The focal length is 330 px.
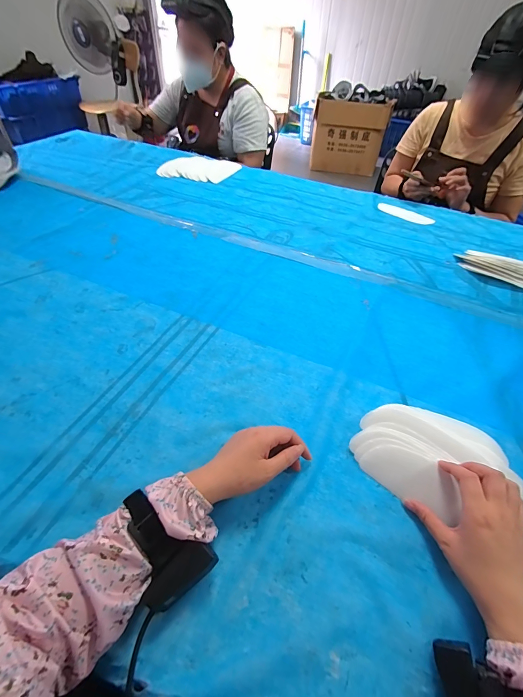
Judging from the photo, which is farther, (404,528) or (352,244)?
(352,244)

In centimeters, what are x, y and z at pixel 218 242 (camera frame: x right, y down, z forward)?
(-10.5, -26.2, 80.5)

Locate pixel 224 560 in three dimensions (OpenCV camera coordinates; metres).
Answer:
(-0.039, 0.228, 0.350)

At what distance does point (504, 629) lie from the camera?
0.281 m

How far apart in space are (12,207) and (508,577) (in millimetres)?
1261

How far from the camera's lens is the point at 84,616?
281mm

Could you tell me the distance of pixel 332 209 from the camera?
94.8 centimetres

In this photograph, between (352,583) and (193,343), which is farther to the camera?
(193,343)

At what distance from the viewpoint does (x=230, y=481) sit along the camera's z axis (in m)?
0.354

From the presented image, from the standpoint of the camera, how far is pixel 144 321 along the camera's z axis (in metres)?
0.605

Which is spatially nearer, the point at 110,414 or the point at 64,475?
the point at 64,475

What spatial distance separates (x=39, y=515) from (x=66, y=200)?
89.3 centimetres

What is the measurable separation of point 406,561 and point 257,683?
0.187m

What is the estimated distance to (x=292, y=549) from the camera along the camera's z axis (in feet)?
1.186

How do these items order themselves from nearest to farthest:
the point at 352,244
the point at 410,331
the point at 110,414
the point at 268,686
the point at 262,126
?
1. the point at 268,686
2. the point at 110,414
3. the point at 410,331
4. the point at 352,244
5. the point at 262,126

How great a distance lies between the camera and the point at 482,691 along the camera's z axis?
0.261 meters

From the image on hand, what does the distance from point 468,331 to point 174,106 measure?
148.8 centimetres

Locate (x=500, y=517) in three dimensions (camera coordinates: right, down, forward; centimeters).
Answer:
(24.0, 17.0, 32.8)

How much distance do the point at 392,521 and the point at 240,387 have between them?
265mm

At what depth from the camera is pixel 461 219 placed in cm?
92.5

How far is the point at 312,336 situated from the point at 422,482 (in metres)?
0.285

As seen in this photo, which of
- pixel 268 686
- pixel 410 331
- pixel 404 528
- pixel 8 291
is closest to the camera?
pixel 268 686

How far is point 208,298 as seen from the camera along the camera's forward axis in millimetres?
649
